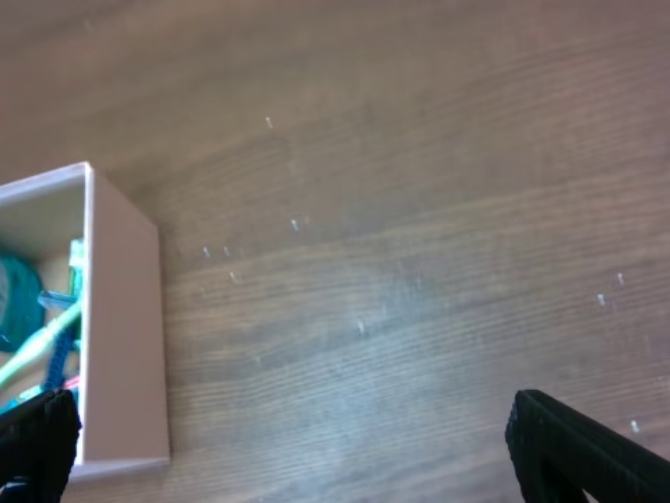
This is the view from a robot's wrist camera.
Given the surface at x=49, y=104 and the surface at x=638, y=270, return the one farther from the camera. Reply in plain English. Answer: The surface at x=49, y=104, I'd say.
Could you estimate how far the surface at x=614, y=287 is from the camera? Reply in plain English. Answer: I'd say 316 mm.
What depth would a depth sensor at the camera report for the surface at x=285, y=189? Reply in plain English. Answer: Roughly 380 mm from the viewpoint.
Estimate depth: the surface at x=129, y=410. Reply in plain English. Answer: Maybe 262 mm.
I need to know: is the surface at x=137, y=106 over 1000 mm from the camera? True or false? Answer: false
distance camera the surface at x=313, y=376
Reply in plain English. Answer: Depth: 315 mm.
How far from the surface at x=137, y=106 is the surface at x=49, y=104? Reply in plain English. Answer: I'd say 115 mm.
